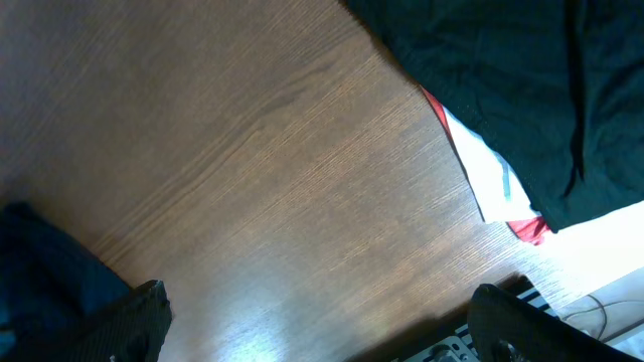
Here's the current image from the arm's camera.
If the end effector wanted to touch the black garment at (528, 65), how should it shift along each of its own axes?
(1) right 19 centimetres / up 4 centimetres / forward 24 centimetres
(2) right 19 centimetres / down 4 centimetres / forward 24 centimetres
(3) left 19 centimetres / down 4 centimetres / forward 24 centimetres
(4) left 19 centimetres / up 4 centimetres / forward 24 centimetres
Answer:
(1) right 19 centimetres / up 4 centimetres / forward 24 centimetres
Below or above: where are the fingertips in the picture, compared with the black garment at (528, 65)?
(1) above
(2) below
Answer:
(2) below
